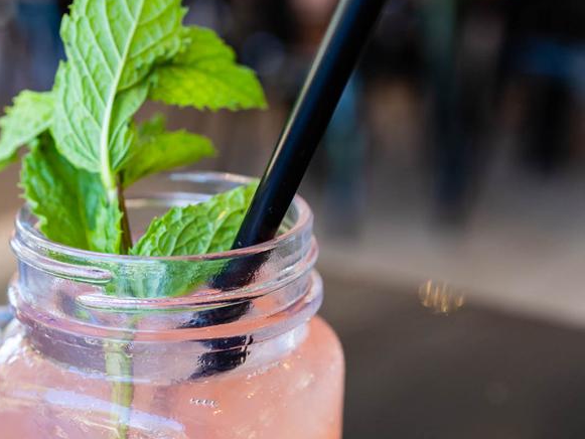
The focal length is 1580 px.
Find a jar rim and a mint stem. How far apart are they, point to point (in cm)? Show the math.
Jar rim: at (50, 249), depth ≈ 34.7 cm
Mint stem: at (119, 411), depth ≈ 35.0 cm
Gap across the image ≈ 3.9 cm
Depth gap = 35.0 - 34.7 = 0.3 cm
Distance = √(gap across the image² + depth gap²) = √(3.9² + 0.3²) = 3.9 cm
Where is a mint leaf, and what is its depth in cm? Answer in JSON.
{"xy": [197, 226], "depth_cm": 35.8}
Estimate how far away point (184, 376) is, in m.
0.349
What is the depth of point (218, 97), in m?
0.367
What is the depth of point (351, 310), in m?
0.599
